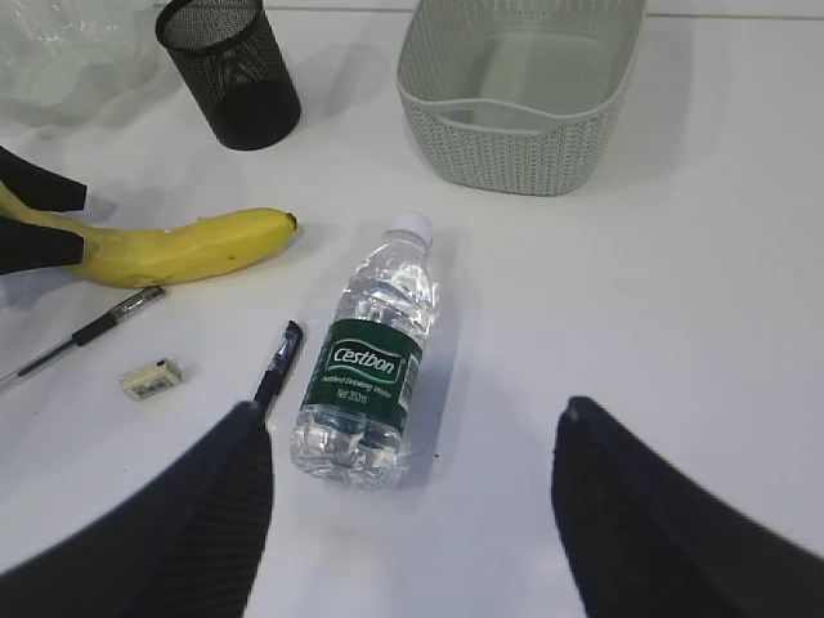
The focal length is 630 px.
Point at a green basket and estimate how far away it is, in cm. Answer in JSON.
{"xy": [513, 84], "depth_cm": 52.7}
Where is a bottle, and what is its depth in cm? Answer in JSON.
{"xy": [348, 437], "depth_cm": 33.5}
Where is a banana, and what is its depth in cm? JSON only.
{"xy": [121, 258], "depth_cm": 44.6}
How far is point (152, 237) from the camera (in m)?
0.455
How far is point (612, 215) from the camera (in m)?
0.446
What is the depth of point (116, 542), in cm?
7.3
